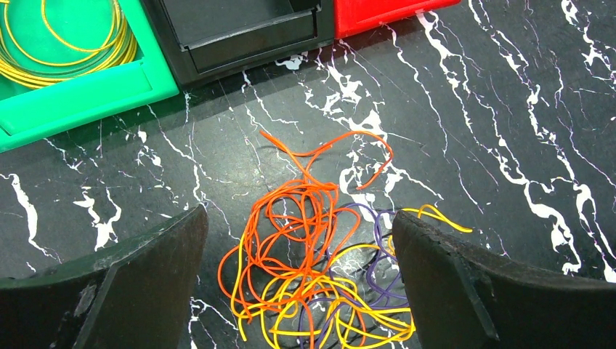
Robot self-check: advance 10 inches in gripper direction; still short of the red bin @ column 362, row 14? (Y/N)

N

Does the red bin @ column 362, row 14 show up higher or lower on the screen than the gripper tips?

higher

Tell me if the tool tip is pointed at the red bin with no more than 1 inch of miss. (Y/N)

N

